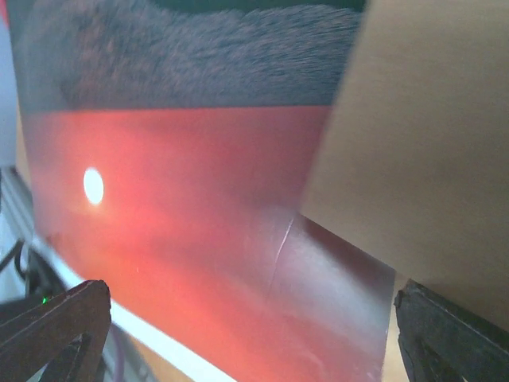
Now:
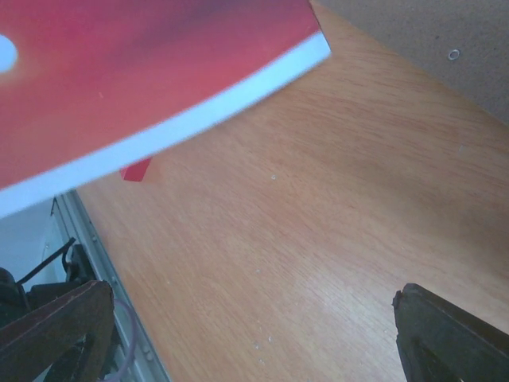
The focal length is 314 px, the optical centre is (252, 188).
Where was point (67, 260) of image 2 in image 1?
[24, 266]
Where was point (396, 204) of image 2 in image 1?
out of view
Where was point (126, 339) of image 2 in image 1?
[113, 363]
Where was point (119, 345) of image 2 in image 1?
[106, 371]
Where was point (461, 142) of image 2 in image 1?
out of view
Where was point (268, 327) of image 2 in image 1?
[358, 356]
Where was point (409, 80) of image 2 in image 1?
out of view
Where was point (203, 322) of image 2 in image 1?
[227, 345]
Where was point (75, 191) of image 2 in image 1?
[21, 179]
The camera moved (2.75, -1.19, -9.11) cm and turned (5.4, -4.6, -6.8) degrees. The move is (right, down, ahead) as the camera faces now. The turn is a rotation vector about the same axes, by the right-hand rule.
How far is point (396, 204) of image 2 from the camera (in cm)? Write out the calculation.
In image 1: out of view, so can't triangulate
Estimated depth ≈ 13.9 cm
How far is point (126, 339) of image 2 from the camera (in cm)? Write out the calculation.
In image 1: (113, 363)
Lens distortion: small
With the camera's turn undone = (113, 363) rotated by (-5.4, 4.6, 6.8) degrees = (114, 380)
Shift in y = 380 - 339 = 41 px
Pixels from centre = 380 - 188 = 192 px
Depth = (focal length * move down - pixels from centre * move ahead) / shift = (314 * (-1.19) - 192 * (-9.11)) / 41 = (-373.66 - (-1749.12)) / 41 = 1375.46 / 41 = 33.5 cm
